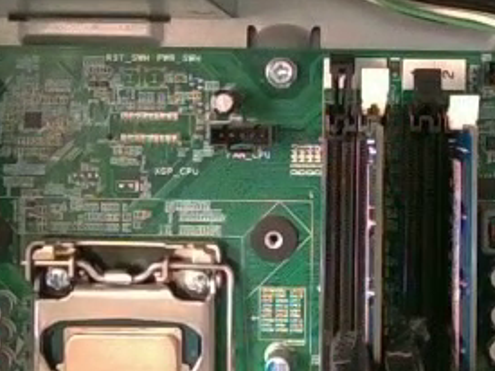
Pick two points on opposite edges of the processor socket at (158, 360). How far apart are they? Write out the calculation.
Actual size ≈ 4.9 cm
Endpoints: (35, 364), (229, 359)
Size in the image = √((229 − 35)² + (364 − 359)²) = 194 px
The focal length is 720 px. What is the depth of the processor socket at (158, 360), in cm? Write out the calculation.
Depth = focal length × actual size / size in the image = 720 × 4.9 / 194 = 18.2 cm
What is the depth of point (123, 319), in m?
0.181
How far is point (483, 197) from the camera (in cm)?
18.4
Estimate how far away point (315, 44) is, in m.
0.193
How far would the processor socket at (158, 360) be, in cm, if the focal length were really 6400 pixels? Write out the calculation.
Depth = focal length × actual size / size in the image = 6400 × 4.9 / 194 = 161.6 cm
